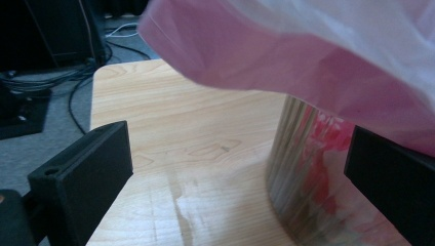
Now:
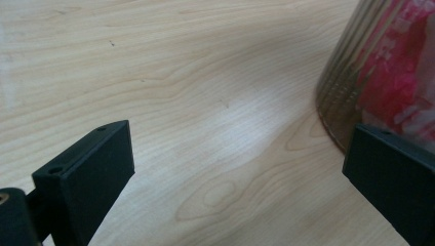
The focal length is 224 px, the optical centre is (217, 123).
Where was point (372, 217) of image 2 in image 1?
out of view
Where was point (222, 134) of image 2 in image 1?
out of view
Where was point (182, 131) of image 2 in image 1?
out of view
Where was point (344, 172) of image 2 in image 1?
on the gripper
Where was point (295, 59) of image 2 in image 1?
out of view
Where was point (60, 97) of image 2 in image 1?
out of view
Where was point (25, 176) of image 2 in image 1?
out of view
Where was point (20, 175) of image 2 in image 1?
out of view
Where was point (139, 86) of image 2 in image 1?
out of view
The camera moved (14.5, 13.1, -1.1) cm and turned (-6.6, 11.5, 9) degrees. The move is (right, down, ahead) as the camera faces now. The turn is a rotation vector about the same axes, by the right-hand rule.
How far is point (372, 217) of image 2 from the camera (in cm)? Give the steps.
Same point in image 1: out of view, so can't triangulate
Depth ≈ 15.0 cm
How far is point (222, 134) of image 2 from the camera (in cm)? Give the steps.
Same point in image 1: out of view, so can't triangulate
Depth ≈ 18.0 cm
